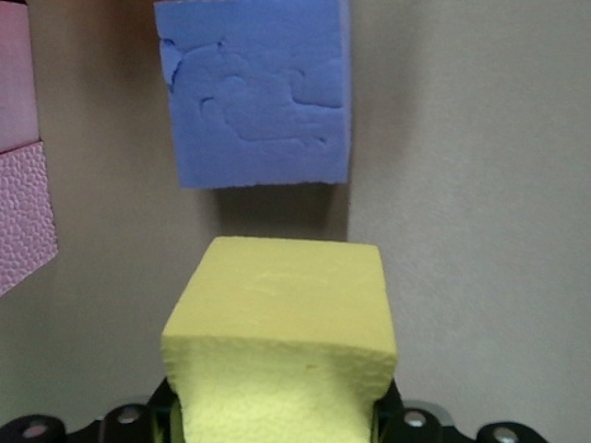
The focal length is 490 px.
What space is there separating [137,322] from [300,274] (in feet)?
0.471

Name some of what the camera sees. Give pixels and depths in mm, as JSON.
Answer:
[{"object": "purple block", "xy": [255, 90], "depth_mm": 157}]

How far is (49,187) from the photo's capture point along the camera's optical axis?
0.246 meters

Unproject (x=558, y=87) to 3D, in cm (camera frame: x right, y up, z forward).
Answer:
(10.9, 5.5, 19.5)

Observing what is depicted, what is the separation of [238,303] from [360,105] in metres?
0.111

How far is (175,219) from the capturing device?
0.794 feet

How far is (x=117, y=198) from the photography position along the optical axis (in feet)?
0.796

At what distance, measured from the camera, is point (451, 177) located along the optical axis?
215 millimetres

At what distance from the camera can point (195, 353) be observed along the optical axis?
126 millimetres

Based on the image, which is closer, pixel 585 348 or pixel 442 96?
pixel 442 96

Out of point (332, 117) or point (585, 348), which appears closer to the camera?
point (332, 117)

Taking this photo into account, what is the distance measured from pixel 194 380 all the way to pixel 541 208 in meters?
0.167

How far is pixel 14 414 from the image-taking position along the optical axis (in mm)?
303

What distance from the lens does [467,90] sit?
0.201 meters

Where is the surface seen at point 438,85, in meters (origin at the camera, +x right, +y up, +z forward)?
(0.060, 0.057, 0.202)

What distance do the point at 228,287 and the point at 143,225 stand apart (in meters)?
0.116

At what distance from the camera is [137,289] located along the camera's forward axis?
0.259 m
